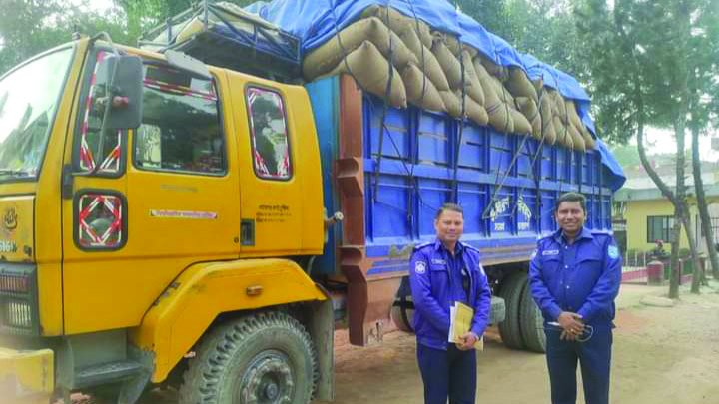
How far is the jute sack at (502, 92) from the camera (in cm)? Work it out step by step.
Edge pixels: (488, 76), (514, 104)
Physical size ≈ 37.8 cm
Apparent size = √((514 - 488)² + (104 - 76)²) = 38 px
Focal length ≈ 580 px
Depth = focal length × physical size / apparent size = 580 × 37.8 / 38 = 576.9 cm
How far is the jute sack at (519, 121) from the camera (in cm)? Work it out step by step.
Edge pixels: (515, 107), (522, 134)
Physical size ≈ 28.0 cm
Apparent size = √((522 - 515)² + (134 - 107)²) = 28 px
Depth = focal length × physical size / apparent size = 580 × 28.0 / 28 = 580.0 cm
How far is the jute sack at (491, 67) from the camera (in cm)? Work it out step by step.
Edge pixels: (477, 57), (508, 75)
Physical size ≈ 35.3 cm
Apparent size = √((508 - 477)² + (75 - 57)²) = 36 px
Depth = focal length × physical size / apparent size = 580 × 35.3 / 36 = 568.7 cm
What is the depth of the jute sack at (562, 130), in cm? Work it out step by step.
Edge pixels: (556, 116), (569, 147)
Physical size ≈ 39.2 cm
Apparent size = √((569 - 556)² + (147 - 116)²) = 34 px
Depth = focal length × physical size / apparent size = 580 × 39.2 / 34 = 668.7 cm
